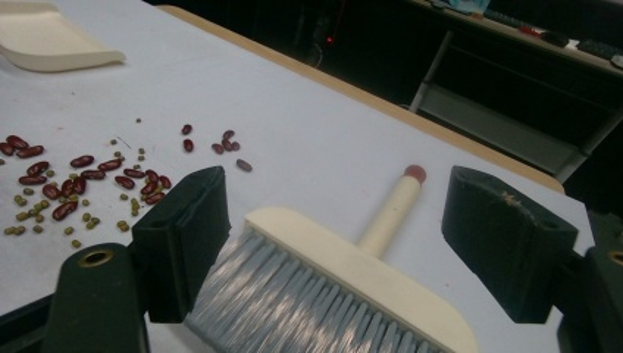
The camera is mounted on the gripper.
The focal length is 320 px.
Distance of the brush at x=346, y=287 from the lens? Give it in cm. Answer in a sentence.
In camera coordinates, the brush at x=346, y=287 has a depth of 20 cm.
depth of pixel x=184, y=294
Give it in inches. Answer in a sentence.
Relative to the camera, pixel x=184, y=294 sits at a depth of 3 in.
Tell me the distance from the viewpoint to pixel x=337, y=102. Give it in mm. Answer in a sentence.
Pixel x=337, y=102 has a depth from the camera of 448 mm.
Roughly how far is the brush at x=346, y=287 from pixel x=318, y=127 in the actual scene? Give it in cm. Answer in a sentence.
The distance separating the brush at x=346, y=287 and pixel x=318, y=127 is roughly 22 cm.
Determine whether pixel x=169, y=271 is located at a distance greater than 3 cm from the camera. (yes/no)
Yes
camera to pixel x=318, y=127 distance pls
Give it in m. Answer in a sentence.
From the lens, pixel x=318, y=127 is about 0.38 m away.
